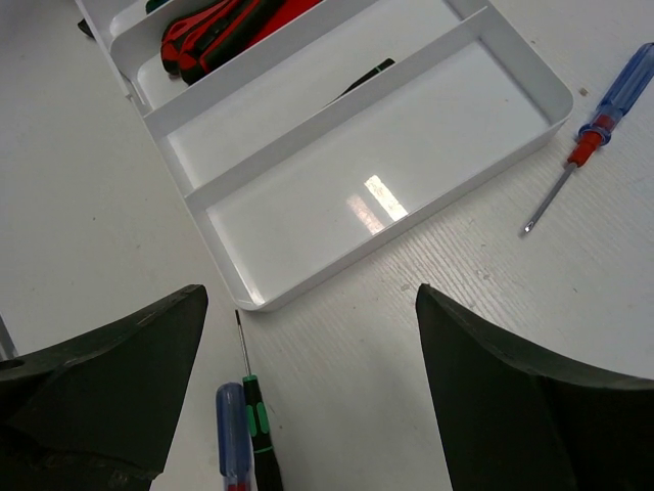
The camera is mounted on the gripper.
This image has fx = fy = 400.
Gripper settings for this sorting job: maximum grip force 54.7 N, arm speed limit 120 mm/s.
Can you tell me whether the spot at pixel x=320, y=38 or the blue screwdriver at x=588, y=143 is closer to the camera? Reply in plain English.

I'd say the blue screwdriver at x=588, y=143.

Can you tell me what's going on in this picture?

A gripper's two dark fingers are over a pale tabletop with a divided organiser tray that has some tools in it, and a few hand tools lie on the table around it.

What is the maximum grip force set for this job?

54.7 N

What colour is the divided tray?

White

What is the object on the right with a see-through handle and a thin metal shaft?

It is a screwdriver.

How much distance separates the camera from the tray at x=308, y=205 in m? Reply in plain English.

The tray at x=308, y=205 sits about 0.311 m away.

